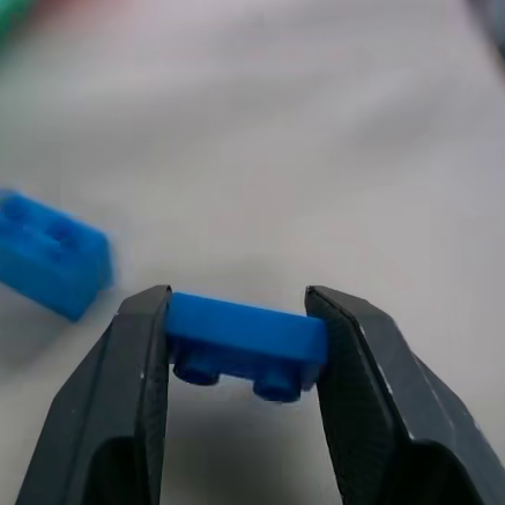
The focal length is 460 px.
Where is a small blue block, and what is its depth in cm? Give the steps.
Pixel: (242, 329)
Opposite edges: (239, 377), (253, 306)
Size in the image = √((253 - 239)² + (377 - 306)²) = 72 px
Actual size ≈ 1.5 cm
Distance = focal length · actual size / size in the image = 460 · 1.5 / 72 = 9.6 cm
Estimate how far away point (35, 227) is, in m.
0.112
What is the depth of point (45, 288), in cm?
11.6
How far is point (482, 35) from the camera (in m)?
0.239
